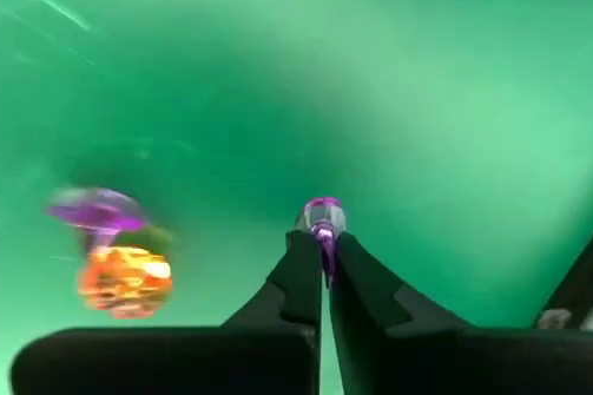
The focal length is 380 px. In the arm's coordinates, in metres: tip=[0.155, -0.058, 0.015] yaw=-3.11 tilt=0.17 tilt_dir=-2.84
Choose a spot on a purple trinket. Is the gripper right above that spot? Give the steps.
Purple trinket: at (321, 219)
Going straight down, the gripper lands at: (316, 228)
Offset right in the image: about -0.002 m
Offset up in the image: about 0.008 m
Image right, in the arm's axes = (cos(yaw), sin(yaw)) = (cos(-3.11), sin(-3.11)) = (-1.000, -0.032)
Image up, in the arm's axes = (-sin(yaw), cos(yaw)) = (0.032, -1.000)
Move = offset right * image right + offset up * image up = -0.002 * (-1.000, -0.032) + 0.008 * (0.032, -1.000) = (0.002, -0.008) m
Target = tip + move = (0.155, -0.058) + (0.002, -0.008) = (0.157, -0.066) m
Length of the move = sqrt(0.002^2 + (-0.008)^2) = 0.008 m
Lined up (within 0.02 m)? 0.008 < 0.02, so yes
